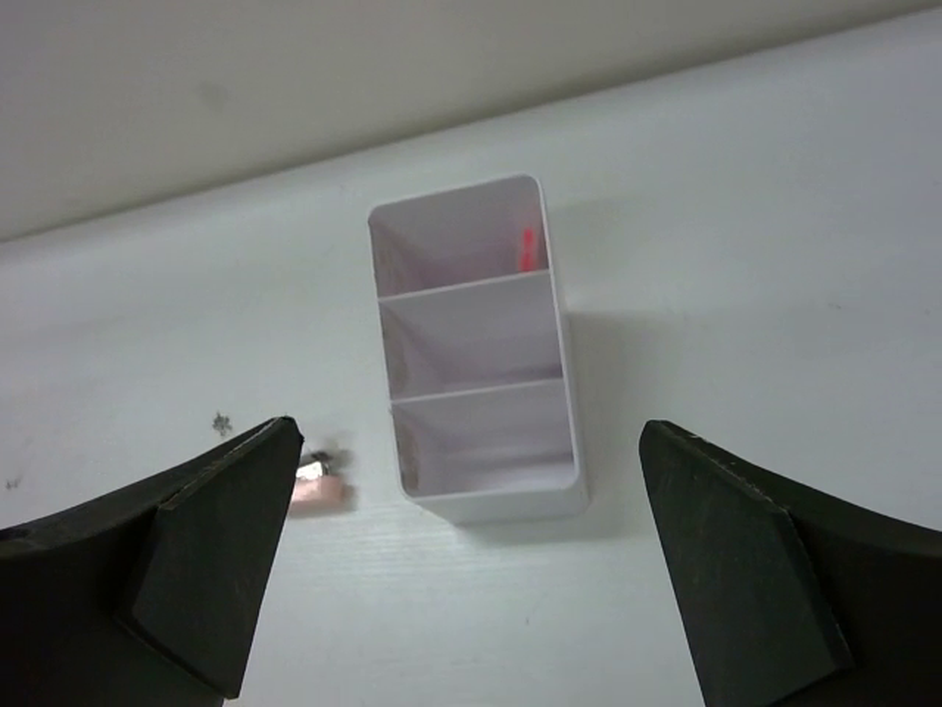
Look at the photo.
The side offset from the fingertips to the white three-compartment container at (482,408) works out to 0.8 centimeters to the right.
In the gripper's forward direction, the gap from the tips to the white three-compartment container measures 9.9 centimeters.
